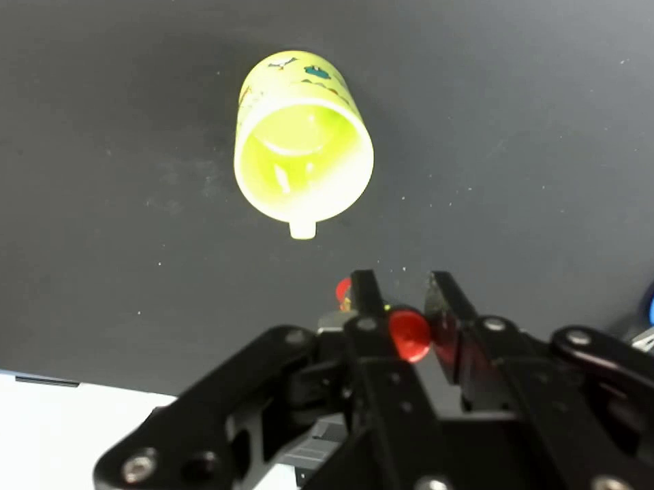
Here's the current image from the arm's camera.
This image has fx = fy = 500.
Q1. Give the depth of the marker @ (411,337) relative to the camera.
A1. I'd say 15.8 cm.

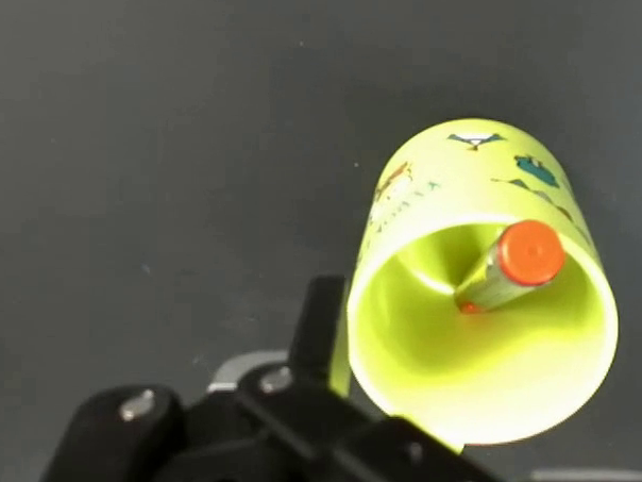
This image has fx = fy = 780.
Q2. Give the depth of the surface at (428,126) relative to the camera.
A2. I'd say 31.9 cm.

